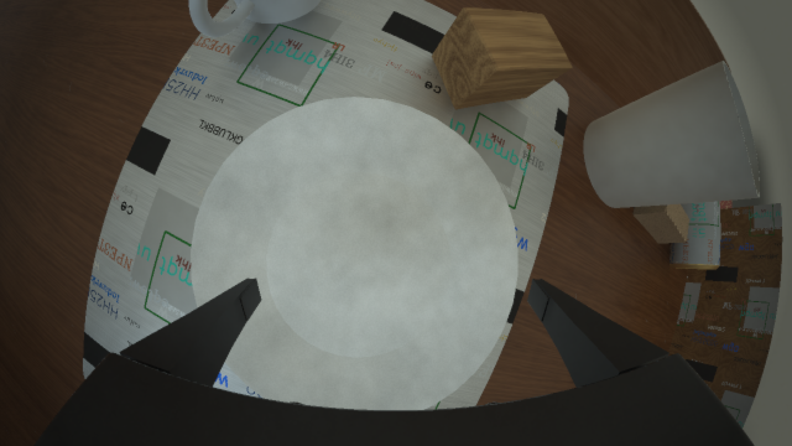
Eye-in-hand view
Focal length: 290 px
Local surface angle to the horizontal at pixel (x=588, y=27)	90 deg
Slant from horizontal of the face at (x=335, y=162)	23 deg
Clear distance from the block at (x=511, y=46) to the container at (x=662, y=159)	7.0 cm
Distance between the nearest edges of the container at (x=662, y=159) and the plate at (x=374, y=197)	11.2 cm
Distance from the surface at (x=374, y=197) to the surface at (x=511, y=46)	12.0 cm
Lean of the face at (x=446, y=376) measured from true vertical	72 deg
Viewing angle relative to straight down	14 deg
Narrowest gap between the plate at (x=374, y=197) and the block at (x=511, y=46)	2.4 cm
